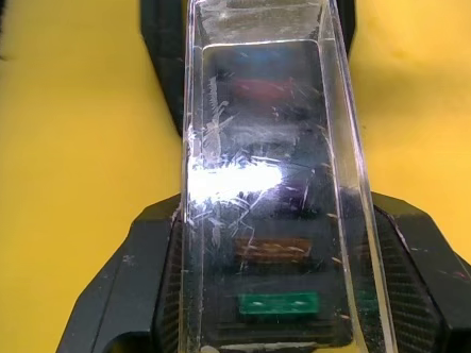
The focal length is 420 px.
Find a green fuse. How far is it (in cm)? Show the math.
Location: (289, 303)
Endpoints: (239, 304), (318, 304)
Size in the image = 318 − 239 = 79 px
Real size ≈ 1.6 cm
Depth = focal length × real size / size in the image = 420 × 1.6 / 79 = 8.5 cm
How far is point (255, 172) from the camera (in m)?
0.096
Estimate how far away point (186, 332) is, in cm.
7.9
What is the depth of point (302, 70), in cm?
10.9
